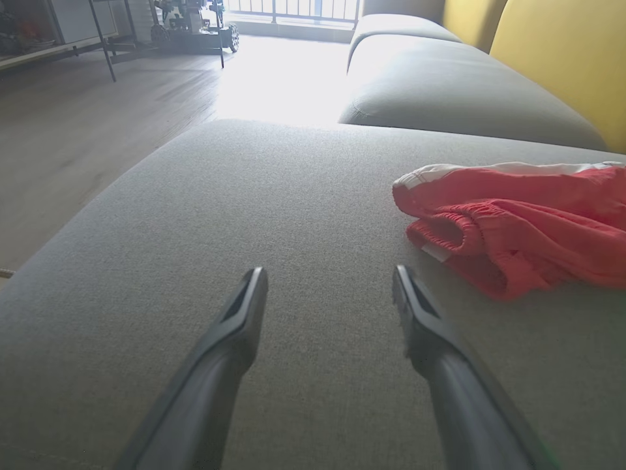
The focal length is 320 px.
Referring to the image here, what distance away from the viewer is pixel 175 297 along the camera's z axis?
229mm

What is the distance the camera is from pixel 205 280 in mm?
239

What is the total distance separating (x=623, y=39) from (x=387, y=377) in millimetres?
896

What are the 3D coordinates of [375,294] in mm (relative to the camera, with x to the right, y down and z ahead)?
(44, 42, 226)

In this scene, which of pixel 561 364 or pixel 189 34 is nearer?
pixel 561 364

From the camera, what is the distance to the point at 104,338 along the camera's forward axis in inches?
8.30

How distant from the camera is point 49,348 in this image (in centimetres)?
21.2

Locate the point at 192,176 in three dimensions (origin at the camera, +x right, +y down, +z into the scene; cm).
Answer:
(-13.3, -6.5, 35.3)

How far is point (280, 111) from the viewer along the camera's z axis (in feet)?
4.961

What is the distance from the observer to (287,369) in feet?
0.633

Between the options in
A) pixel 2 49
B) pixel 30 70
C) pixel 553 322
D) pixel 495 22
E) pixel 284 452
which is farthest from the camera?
pixel 30 70

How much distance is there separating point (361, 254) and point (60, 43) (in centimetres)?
236.6

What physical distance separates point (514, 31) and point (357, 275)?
132.0 centimetres

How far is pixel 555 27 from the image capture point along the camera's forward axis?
2.738 feet

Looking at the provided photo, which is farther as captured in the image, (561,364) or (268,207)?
(268,207)

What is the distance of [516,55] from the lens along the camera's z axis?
40.42 inches

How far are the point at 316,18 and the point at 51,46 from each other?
216.0 cm
